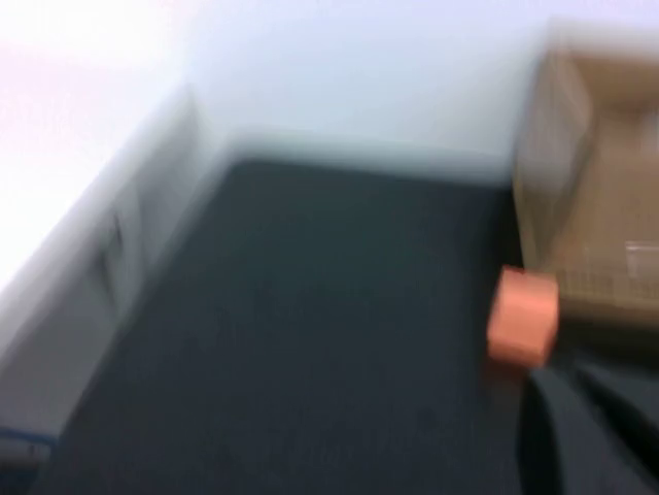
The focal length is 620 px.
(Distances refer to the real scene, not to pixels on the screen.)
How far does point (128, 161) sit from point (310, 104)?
19.1 centimetres

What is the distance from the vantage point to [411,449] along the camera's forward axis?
0.344 meters

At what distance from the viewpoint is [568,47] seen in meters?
0.535

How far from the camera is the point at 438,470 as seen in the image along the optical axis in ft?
1.096

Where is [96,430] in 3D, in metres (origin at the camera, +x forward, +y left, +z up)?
(0.340, 0.125, -0.095)

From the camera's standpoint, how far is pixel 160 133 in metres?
0.566

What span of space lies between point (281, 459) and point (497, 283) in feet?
0.726

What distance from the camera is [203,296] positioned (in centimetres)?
43.4

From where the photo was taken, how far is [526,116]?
0.550 m

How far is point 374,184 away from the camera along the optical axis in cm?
57.5

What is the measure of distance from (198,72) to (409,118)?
0.210 metres

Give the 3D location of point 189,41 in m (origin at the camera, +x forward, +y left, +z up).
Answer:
(0.594, 0.129, 0.203)

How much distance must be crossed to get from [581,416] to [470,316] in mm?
350

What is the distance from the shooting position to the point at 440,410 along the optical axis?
366 mm

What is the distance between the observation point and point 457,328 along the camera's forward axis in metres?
0.425

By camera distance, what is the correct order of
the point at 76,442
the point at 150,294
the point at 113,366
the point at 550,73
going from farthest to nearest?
the point at 550,73, the point at 150,294, the point at 113,366, the point at 76,442

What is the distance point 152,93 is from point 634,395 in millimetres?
479

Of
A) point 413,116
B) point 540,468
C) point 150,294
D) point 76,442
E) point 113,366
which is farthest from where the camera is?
point 413,116

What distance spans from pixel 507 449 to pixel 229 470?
15.3cm

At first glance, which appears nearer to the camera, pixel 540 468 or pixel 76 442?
pixel 540 468

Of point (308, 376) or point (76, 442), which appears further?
point (308, 376)

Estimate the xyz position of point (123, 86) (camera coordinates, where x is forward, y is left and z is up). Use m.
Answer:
(0.607, 0.196, 0.165)
